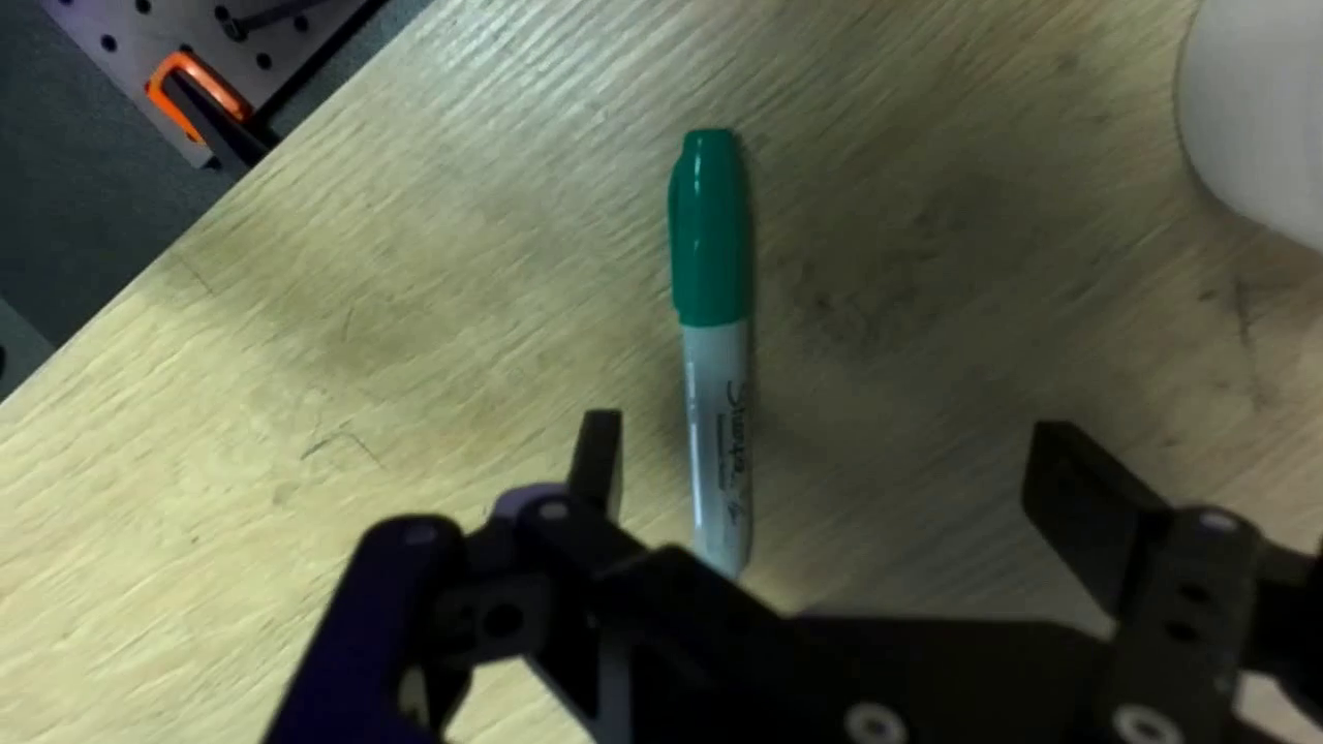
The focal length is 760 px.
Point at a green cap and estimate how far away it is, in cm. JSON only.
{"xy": [709, 199], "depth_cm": 20.3}
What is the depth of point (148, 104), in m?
0.354
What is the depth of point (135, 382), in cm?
23.9
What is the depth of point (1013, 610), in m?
0.256
